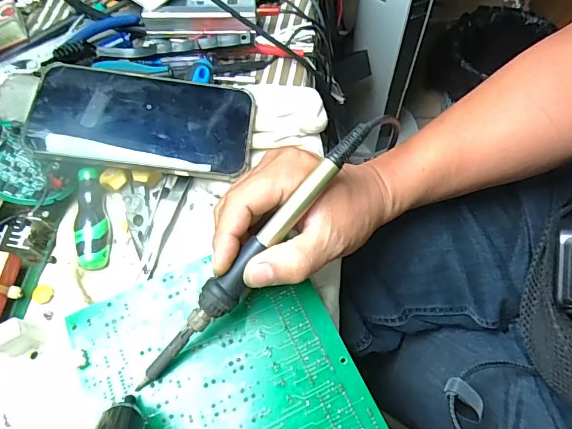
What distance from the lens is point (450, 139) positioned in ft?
1.028

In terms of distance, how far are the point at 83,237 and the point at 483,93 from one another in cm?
32.0

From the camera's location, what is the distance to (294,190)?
0.846 ft

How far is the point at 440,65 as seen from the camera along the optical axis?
99.8 cm

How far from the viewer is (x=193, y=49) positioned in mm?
383

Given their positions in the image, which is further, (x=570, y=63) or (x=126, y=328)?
(x=570, y=63)

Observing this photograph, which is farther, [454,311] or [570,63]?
[454,311]

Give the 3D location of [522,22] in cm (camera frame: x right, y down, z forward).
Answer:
(56.0, -45.4, 100.7)

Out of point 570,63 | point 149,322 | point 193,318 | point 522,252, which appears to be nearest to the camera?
point 193,318

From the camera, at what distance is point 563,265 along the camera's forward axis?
279 millimetres

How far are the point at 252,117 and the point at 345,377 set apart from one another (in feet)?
0.677

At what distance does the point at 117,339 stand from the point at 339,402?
14.7cm

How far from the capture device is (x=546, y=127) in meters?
0.303

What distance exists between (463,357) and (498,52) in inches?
33.27

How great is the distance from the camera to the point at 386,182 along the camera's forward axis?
302 millimetres

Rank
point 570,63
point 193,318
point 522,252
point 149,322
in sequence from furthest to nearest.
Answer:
point 522,252
point 570,63
point 149,322
point 193,318

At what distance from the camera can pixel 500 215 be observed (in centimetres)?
38.2

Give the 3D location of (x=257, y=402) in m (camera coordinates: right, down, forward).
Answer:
(-0.018, 0.115, 0.261)

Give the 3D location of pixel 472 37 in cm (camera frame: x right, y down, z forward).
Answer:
(43.3, -41.1, 98.9)

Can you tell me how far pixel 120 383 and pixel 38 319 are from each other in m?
0.084

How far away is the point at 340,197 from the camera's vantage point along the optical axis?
0.890 feet

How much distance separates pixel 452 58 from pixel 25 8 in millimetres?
860

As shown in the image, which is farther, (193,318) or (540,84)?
(540,84)
